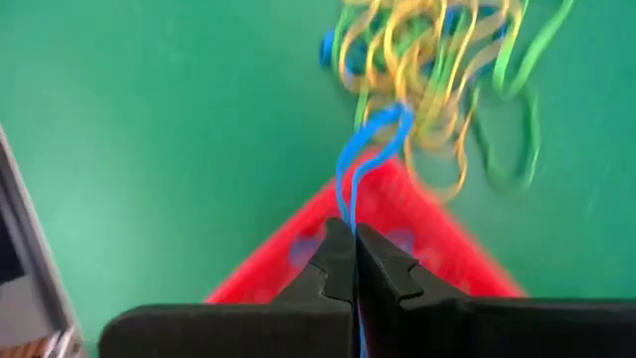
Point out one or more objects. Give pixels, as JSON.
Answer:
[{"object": "blue rubber band", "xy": [368, 149]}]

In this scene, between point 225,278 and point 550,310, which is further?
point 225,278

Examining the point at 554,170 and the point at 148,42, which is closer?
the point at 554,170

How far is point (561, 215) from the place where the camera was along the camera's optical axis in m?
0.20

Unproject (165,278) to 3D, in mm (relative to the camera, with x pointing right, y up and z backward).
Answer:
(-118, -74, -241)

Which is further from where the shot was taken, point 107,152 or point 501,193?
point 107,152

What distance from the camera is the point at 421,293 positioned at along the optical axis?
0.201 ft

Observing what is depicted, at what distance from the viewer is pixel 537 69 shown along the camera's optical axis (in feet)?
0.63

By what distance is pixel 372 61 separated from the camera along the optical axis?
0.20m

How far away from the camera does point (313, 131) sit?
0.22 metres

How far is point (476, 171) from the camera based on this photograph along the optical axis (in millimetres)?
203

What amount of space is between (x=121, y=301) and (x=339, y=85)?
23.3 cm

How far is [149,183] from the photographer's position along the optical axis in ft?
0.78

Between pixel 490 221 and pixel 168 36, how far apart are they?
0.824ft

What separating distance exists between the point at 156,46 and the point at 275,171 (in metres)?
0.12

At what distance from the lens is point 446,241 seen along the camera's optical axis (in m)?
0.20

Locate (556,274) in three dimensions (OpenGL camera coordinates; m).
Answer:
(0.148, -0.059, -0.201)

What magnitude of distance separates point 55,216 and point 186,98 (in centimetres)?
14.6
